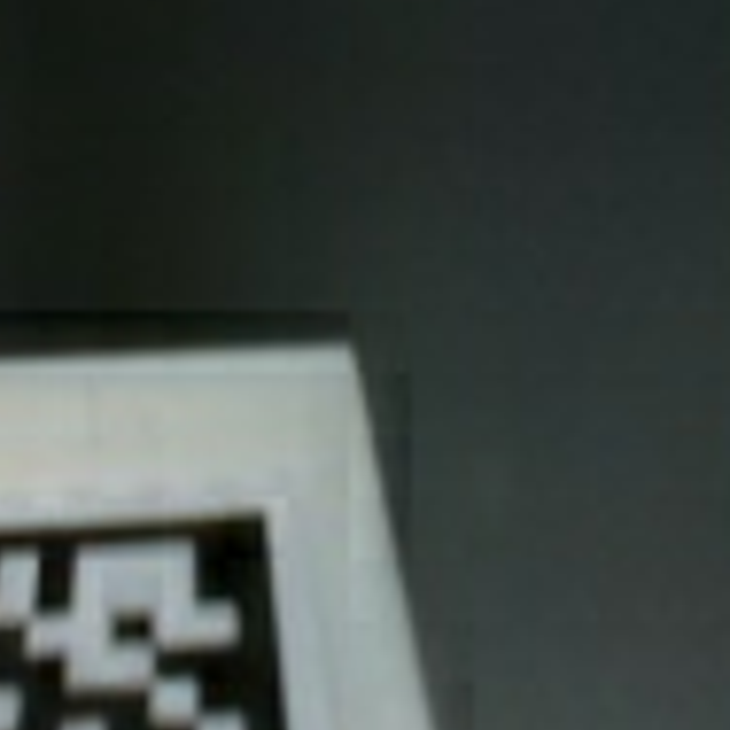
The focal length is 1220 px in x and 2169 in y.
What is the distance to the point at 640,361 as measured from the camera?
0.572 feet

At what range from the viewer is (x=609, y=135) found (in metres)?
0.168

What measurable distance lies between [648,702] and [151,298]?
79 millimetres

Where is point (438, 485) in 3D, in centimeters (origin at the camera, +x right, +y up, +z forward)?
(1.0, -1.0, 17.5)

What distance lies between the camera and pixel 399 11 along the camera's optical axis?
162 mm

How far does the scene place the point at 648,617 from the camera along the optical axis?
18.2 cm

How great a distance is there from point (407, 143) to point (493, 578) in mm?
38

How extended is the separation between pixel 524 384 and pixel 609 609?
0.077ft

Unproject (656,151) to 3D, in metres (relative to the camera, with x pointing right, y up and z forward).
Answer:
(0.039, 0.016, 0.169)

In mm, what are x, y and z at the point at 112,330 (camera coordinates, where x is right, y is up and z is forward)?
(-35, 3, 168)

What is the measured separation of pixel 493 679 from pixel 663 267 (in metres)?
0.041

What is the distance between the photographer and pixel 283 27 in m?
0.162

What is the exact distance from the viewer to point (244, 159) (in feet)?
0.540

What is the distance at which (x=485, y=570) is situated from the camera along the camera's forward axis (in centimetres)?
17.9

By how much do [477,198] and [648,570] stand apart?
0.132 feet

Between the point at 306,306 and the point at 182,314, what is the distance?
0.057 feet

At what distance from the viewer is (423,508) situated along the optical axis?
176 mm

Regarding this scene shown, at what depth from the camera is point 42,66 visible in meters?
0.160
